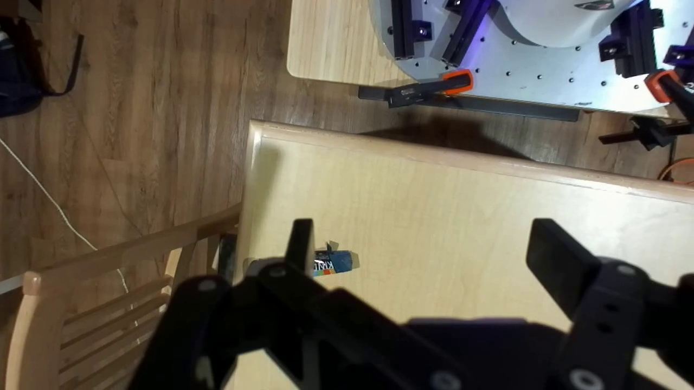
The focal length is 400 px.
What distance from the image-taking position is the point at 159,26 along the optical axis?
1.546 meters

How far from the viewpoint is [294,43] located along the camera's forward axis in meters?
0.596

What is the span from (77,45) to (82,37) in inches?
1.47

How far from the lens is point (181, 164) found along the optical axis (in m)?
1.612

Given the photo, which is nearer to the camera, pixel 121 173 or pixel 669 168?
pixel 669 168

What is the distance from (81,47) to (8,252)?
0.983 metres

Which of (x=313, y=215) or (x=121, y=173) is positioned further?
(x=121, y=173)

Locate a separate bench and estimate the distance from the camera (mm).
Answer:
[331, 43], 586 mm

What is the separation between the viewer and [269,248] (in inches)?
25.05

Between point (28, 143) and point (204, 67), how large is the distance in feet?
2.855

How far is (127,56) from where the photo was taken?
62.38 inches

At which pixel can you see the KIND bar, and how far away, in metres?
[337, 263], 0.611 metres

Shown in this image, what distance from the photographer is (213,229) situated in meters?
0.954

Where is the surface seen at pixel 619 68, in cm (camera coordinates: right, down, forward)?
(35.5, -16.7, 52.2)

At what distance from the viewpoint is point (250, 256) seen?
64.5 centimetres

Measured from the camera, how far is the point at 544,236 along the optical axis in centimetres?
14.8

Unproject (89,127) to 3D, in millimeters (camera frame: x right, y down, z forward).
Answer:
(-1078, -286, 1651)

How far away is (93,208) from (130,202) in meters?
0.181

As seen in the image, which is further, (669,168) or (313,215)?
(669,168)
